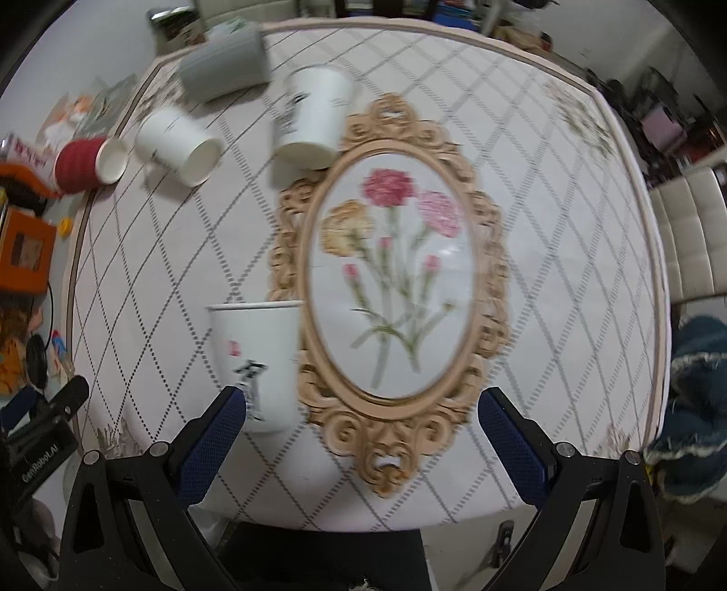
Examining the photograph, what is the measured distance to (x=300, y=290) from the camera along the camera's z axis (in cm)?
22.7

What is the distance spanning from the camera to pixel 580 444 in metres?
0.219

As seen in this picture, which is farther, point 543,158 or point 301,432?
point 543,158

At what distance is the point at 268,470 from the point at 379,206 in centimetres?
25.6

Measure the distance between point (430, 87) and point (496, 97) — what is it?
0.095m

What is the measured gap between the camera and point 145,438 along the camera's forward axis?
208mm

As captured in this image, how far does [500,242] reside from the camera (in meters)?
0.236

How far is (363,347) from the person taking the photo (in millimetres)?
224

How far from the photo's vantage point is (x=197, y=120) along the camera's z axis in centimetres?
24.3

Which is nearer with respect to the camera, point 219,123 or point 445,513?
point 445,513

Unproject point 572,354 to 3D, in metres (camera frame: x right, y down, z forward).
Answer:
(0.220, 0.048, 0.228)

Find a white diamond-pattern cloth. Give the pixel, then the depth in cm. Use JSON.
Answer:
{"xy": [545, 218], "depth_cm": 24.1}

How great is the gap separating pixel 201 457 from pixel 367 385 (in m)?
0.163

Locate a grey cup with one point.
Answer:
(225, 66)

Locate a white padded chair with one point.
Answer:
(695,237)

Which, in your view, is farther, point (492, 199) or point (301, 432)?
point (492, 199)

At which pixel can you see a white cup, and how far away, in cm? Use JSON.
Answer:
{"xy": [180, 141], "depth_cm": 18.3}

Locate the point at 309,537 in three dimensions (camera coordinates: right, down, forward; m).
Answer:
(-0.052, 0.228, 0.208)

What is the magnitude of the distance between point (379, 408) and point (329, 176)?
0.686ft

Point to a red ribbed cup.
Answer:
(87,164)

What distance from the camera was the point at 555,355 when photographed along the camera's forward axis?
22.8cm

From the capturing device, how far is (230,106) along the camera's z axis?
0.245m
